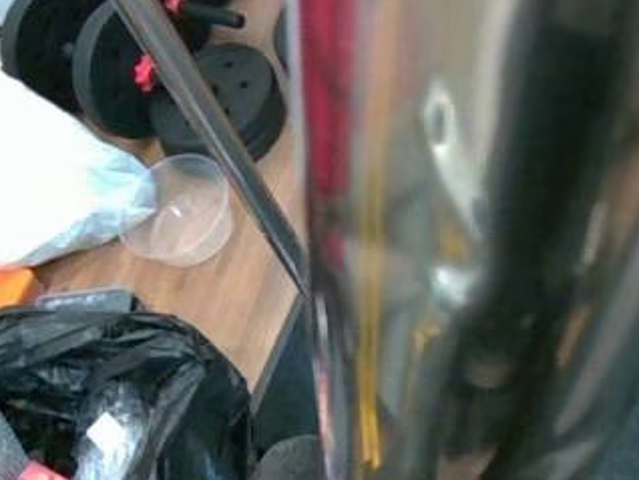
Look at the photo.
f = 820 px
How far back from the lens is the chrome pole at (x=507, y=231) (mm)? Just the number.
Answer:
51
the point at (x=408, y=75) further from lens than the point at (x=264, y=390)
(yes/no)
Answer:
no
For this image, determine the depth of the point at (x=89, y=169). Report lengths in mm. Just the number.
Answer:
1079
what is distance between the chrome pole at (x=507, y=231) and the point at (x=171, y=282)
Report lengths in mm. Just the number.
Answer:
1044
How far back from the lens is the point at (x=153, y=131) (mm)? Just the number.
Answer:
1167
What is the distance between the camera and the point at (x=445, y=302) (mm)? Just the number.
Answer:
55
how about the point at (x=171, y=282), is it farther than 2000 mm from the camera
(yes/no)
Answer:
no
